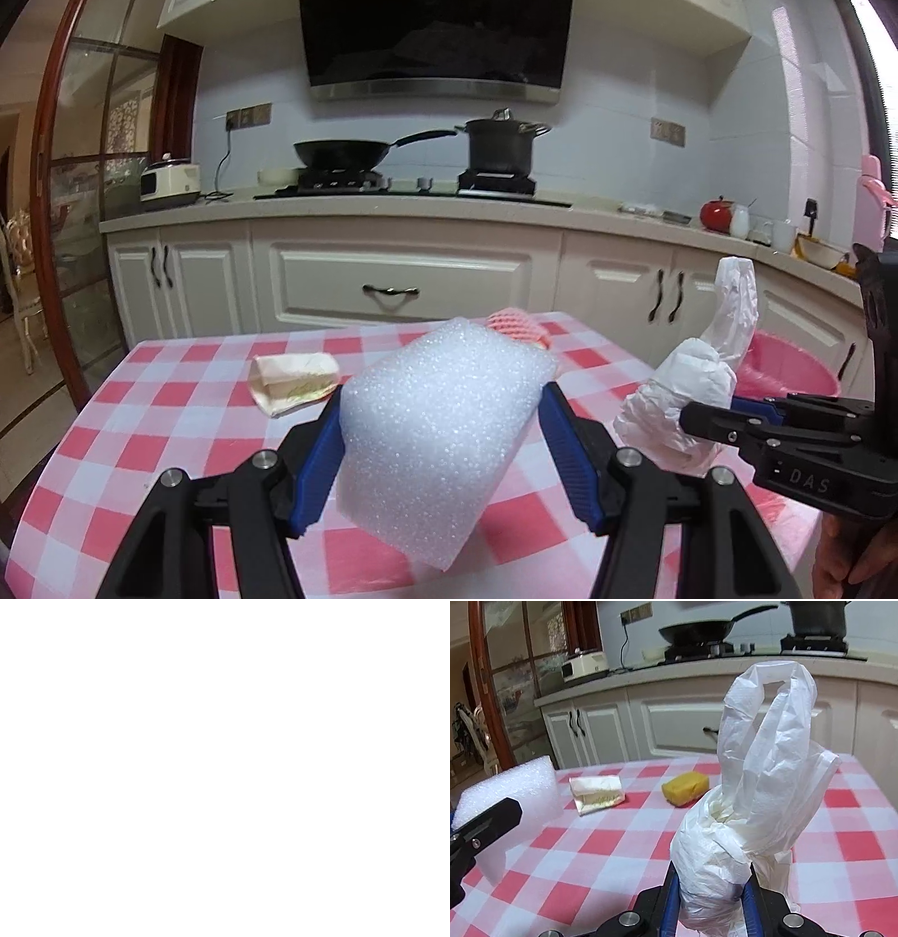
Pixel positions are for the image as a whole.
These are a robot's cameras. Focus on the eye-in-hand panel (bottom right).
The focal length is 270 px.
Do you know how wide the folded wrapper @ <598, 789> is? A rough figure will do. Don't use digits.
two inches

